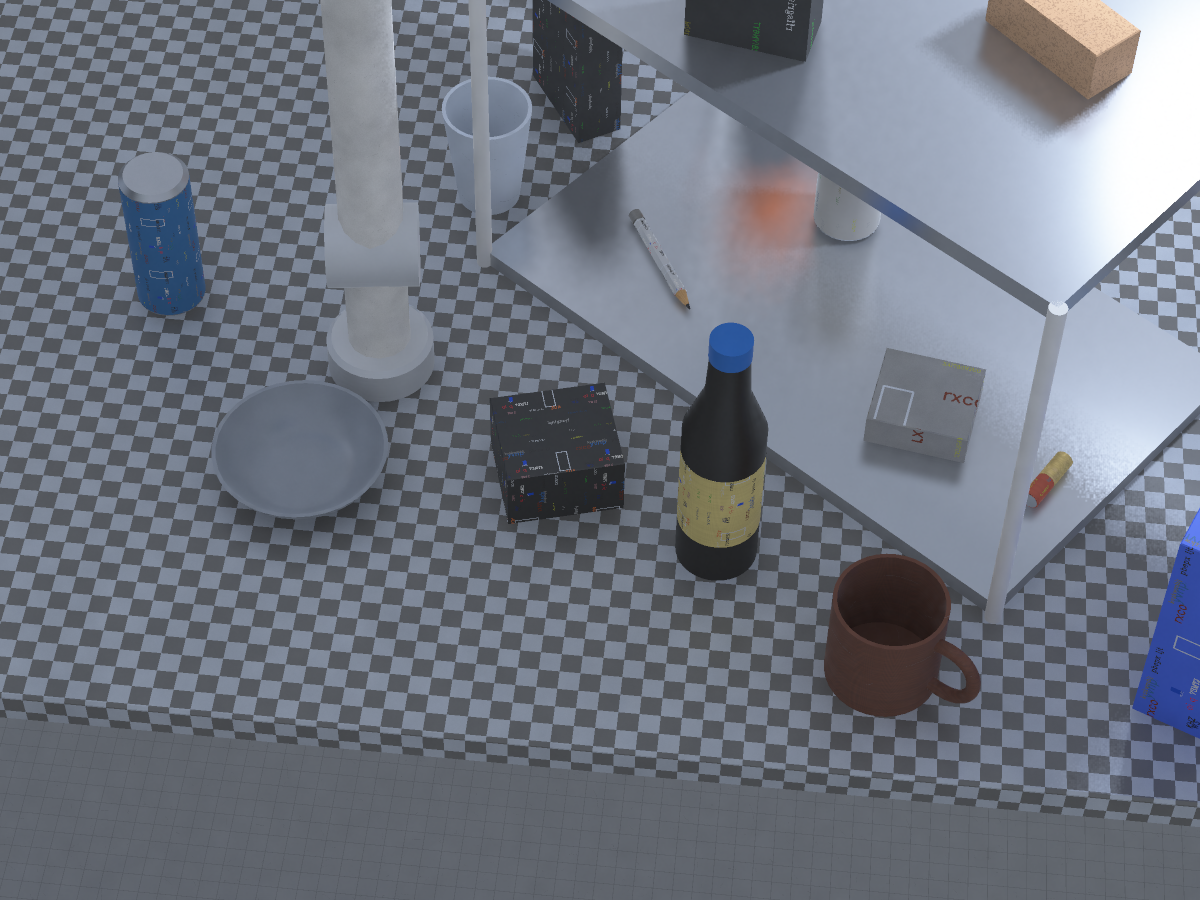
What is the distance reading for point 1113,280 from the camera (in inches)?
86.38

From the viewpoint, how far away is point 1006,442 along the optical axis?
2.070 meters

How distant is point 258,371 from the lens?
6.968 feet

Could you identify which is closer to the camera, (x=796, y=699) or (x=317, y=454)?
(x=796, y=699)

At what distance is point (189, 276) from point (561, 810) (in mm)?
905

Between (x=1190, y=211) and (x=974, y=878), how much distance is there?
834mm

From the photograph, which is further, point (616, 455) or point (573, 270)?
point (573, 270)

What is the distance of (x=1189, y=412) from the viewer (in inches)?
82.32

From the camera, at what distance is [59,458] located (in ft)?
6.784

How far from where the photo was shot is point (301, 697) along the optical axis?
6.353 ft

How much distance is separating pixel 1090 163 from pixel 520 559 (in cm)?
50.7

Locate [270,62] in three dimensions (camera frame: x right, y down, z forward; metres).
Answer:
(-0.278, -0.327, 2.339)

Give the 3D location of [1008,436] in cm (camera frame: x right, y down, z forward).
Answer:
(30.6, -1.0, 207.4)

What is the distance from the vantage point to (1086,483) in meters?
2.047

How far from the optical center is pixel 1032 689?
76.70 inches

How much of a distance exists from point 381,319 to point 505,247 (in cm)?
17.3

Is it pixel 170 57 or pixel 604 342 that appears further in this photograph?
pixel 170 57

